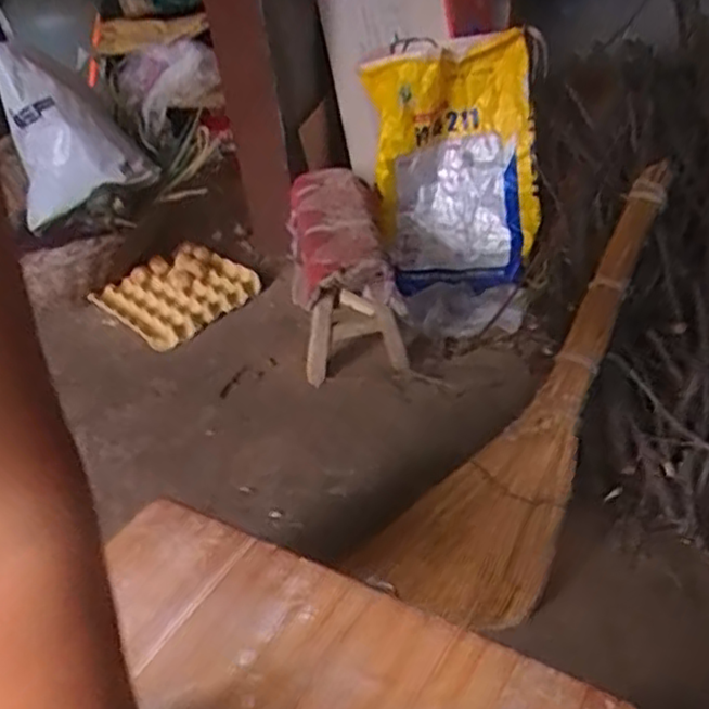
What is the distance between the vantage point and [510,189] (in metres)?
1.570

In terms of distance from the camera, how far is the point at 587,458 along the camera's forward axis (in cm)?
127.2

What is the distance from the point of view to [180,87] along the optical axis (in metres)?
1.748

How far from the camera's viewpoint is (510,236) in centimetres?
161.2

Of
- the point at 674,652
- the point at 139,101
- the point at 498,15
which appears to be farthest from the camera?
the point at 139,101

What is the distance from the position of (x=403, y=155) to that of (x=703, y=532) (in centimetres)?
89.5

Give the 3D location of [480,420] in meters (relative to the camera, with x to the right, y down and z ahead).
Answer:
(0.228, 0.118, 1.375)

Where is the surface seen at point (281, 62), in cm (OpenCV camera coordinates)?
(-15.2, -61.3, 166.1)

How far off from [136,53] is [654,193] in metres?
1.199

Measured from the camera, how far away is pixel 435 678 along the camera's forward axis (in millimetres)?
499

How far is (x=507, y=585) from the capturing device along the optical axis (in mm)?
1080

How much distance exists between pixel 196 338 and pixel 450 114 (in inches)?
28.09

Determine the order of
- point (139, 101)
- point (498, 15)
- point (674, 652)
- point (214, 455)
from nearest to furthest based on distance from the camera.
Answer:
point (674, 652), point (214, 455), point (498, 15), point (139, 101)

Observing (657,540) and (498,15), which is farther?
(498,15)

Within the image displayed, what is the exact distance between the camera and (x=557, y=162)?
1.537 metres

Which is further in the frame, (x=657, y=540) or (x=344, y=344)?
(x=344, y=344)

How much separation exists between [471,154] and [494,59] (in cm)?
18.7

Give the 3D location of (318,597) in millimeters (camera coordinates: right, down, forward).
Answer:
(-27, 178, 557)

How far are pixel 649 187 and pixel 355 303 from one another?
690mm

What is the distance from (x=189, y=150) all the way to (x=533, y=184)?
30.32 inches

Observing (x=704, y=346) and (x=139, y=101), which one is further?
(x=139, y=101)

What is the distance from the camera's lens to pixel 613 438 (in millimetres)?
1242

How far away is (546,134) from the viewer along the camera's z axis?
61.40 inches
